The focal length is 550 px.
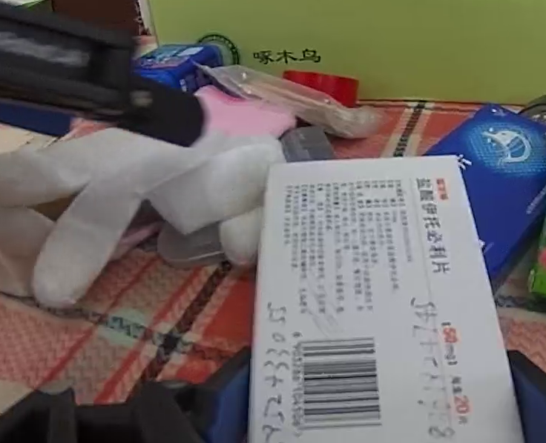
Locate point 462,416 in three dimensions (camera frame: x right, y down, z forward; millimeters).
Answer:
(38, 41, 105)

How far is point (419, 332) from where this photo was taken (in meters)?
0.12

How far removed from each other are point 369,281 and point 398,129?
0.19 meters

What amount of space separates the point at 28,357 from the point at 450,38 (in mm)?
274

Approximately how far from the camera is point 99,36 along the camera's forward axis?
0.464ft

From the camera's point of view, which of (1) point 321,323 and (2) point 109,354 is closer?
(1) point 321,323

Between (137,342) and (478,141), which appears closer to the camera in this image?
(137,342)

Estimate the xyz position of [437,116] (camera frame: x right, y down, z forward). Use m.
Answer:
(0.095, -0.062, 0.310)

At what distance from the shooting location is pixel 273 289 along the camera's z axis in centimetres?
13.7

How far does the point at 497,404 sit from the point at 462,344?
1.7 centimetres

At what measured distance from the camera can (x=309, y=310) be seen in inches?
5.13

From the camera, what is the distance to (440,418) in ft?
0.35

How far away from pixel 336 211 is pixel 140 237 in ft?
0.37

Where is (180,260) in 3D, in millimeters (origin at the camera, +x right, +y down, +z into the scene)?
(-38, 16, 222)

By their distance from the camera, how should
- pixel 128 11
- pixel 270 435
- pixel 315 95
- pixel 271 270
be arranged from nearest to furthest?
1. pixel 270 435
2. pixel 271 270
3. pixel 315 95
4. pixel 128 11

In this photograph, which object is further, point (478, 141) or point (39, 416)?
point (478, 141)

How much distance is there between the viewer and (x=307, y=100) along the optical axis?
281 millimetres

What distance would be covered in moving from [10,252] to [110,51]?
0.338ft

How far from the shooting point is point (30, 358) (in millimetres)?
191

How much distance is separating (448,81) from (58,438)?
0.30m

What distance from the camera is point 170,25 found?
358mm

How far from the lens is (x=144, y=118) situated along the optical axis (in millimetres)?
162

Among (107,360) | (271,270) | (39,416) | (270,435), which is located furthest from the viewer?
(107,360)
